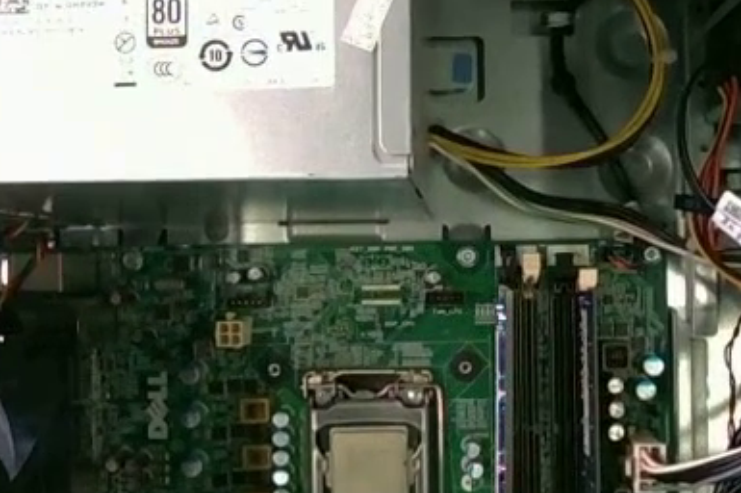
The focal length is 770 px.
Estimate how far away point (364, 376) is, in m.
0.297
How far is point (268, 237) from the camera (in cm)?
30.4
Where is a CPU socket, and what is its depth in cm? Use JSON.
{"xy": [372, 418], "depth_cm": 29.4}
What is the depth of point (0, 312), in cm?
23.0
